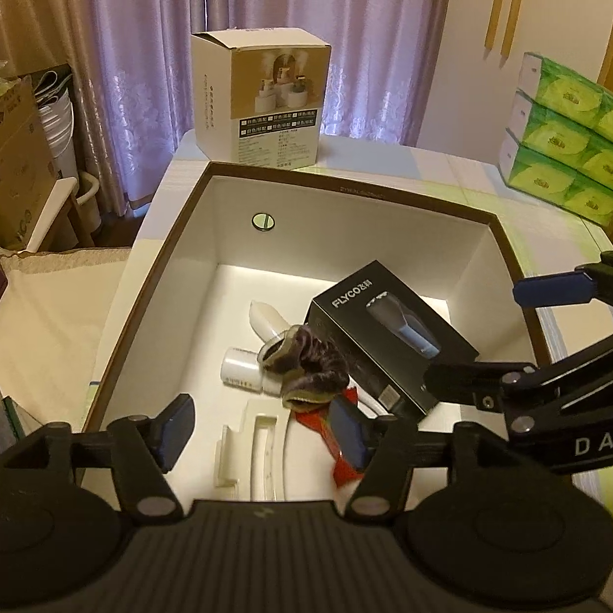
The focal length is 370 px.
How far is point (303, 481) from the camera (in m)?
0.229
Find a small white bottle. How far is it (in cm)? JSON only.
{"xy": [241, 370], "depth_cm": 25.5}
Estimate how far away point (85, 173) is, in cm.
122.5
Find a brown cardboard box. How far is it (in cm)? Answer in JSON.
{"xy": [15, 173], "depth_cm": 72.7}
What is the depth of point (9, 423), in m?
0.362
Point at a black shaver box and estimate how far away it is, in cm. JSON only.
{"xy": [388, 334], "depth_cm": 25.2}
